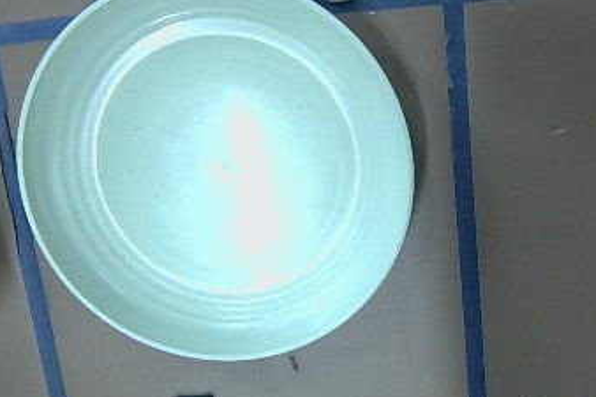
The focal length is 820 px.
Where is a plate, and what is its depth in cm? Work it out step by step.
Pixel: (217, 172)
Endpoints: (21, 181), (409, 149)
Size in pixels = sqrt((409 - 21)^2 + (181 - 149)^2) = 389 px
Real size ≈ 19.5 cm
Depth = focal length * real size / size in pixels = 820 * 19.5 / 389 = 41.1 cm
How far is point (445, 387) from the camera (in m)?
0.463
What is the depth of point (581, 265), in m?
0.443
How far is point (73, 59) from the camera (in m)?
0.400
